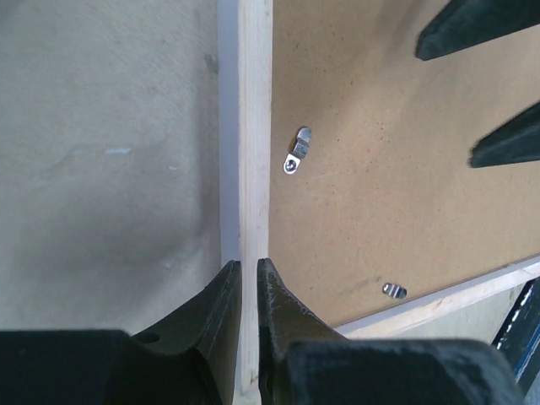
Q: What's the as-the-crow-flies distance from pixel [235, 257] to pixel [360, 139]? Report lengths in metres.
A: Roughly 0.091 m.
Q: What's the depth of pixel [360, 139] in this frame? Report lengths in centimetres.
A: Close to 19.3 cm.
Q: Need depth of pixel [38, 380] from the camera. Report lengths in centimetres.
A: I'd say 3.0 cm.
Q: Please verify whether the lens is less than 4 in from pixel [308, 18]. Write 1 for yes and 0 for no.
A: 0
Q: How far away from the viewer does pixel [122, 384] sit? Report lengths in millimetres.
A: 34 mm or so.
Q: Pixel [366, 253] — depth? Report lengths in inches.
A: It's 8.5 in away.
